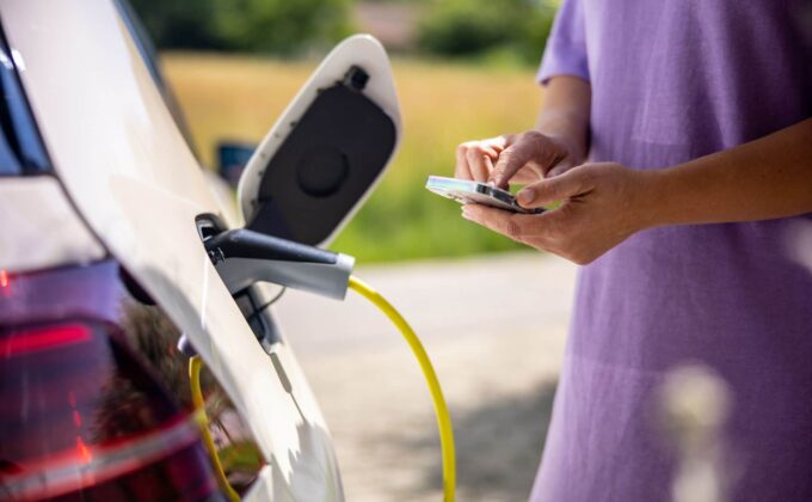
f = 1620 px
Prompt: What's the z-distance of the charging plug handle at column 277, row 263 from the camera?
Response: 166.8 cm

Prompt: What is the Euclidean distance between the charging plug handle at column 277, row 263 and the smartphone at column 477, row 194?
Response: 22.6 cm

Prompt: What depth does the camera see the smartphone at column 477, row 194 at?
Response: 159.5 cm

